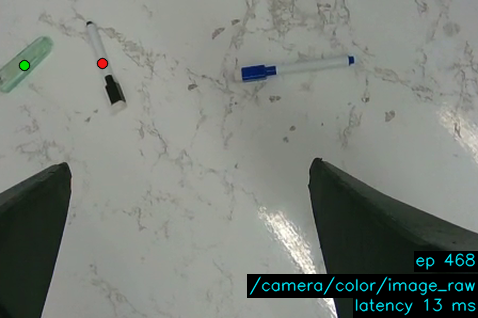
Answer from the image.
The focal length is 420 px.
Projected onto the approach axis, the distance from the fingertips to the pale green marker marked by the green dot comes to twenty-eight centimetres.
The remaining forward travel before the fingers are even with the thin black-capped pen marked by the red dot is twenty-seven centimetres.
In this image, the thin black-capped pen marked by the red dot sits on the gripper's left.
